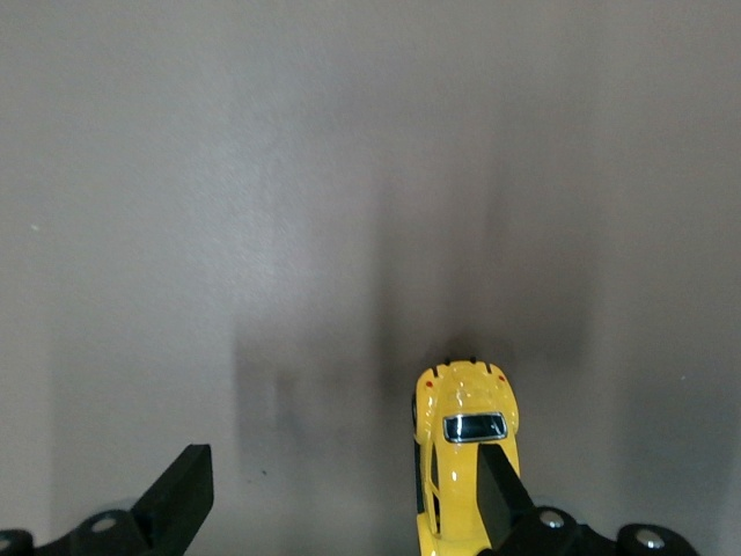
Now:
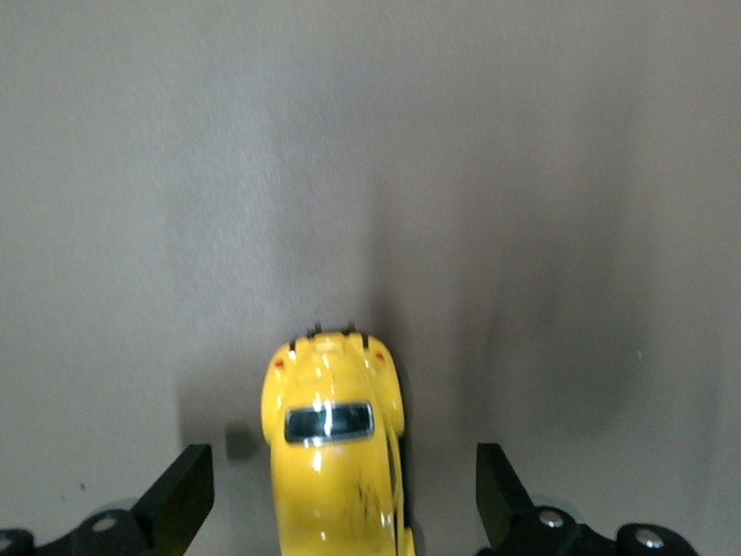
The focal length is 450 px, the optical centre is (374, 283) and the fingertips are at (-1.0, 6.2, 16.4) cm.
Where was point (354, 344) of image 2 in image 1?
[481, 370]
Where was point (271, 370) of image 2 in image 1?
[421, 385]
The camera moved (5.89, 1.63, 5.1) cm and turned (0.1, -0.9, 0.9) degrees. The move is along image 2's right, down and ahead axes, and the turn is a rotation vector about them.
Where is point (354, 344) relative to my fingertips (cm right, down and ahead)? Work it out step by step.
Match in image 1: (481, 370)
Lens distortion: small
Corrected for the turn = (481, 370) rotated by (-0.1, 0.9, -0.9) degrees = (490, 369)
Shift in x = 490 - 354 = 136 px
Pixels from centre = 490 - 374 = 116 px
Depth = (focal length · move right - pixels from centre · move ahead) / shift = (450 · 5.89 - 116 · 5.1) / 136 = (2650.5 - 591.6) / 136 = 2058.9 / 136 = 15.1 cm
Right of the camera = (x - centre x) · depth / focal length = (354 - 374) · 15.1 / 450 = -0.7 cm
Down from the camera = (y - centre y) · depth / focal length = (344 - 283) · 15.1 / 450 = 2.0 cm
Offset = (right, down, depth) - fingertips = (-0.7, 2.0, 15.1) - (-1.0, 6.2, 16.4) = (0.3, -4.2, -1.3) cm
Is that point where the fingertips would close? no
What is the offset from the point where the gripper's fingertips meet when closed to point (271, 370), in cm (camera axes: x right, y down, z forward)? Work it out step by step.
Match in image 1: (421, 385)
Lens distortion: small
Corrected for the turn = (421, 385) rotated by (-0.1, 0.9, -0.9) degrees = (430, 385)
Shift in x = 430 - 271 = 159 px
Pixels from centre = 430 - 374 = 56 px
Depth = (focal length · move right - pixels from centre · move ahead) / shift = (450 · 5.89 - 56 · 5.1) / 159 = (2650.5 - 285.6) / 159 = 2364.9 / 159 = 14.9 cm
Right of the camera = (x - centre x) · depth / focal length = (271 - 374) · 14.9 / 450 = -3.4 cm
Down from the camera = (y - centre y) · depth / focal length = (370 - 283) · 14.9 / 450 = 2.9 cm
Offset = (right, down, depth) - fingertips = (-3.4, 2.9, 14.9) - (-1.0, 6.2, 16.4) = (-2.4, -3.3, -1.5) cm
Is that point where the fingertips would close? no
